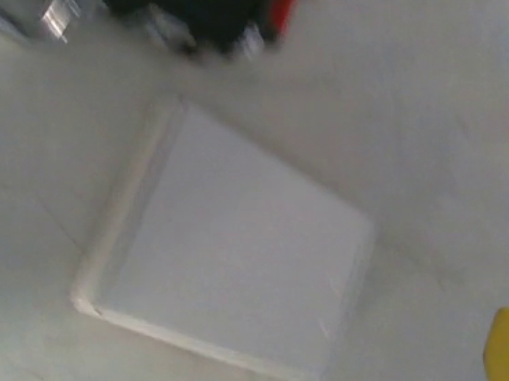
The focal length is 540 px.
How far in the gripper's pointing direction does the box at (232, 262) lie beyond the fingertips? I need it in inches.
8.3 inches.
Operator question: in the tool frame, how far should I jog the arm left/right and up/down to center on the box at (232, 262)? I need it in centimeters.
Right: 1.4 centimeters / down: 15.6 centimeters.
